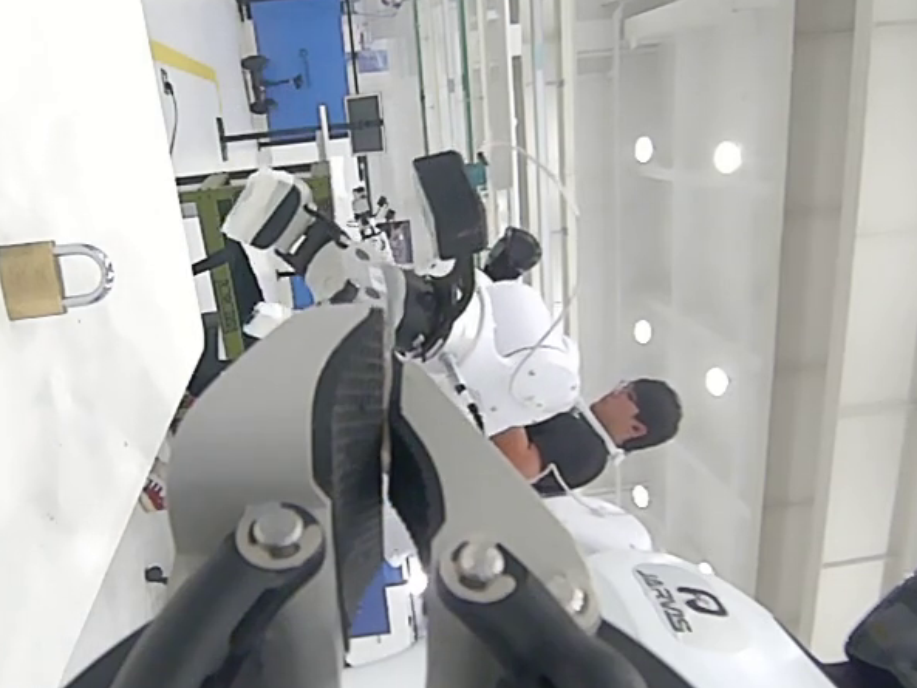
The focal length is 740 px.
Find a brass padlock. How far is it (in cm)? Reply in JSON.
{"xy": [28, 269], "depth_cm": 43.4}
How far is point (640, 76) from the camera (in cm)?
530.9
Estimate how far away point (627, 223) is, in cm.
571.7
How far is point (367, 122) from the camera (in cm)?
503.6
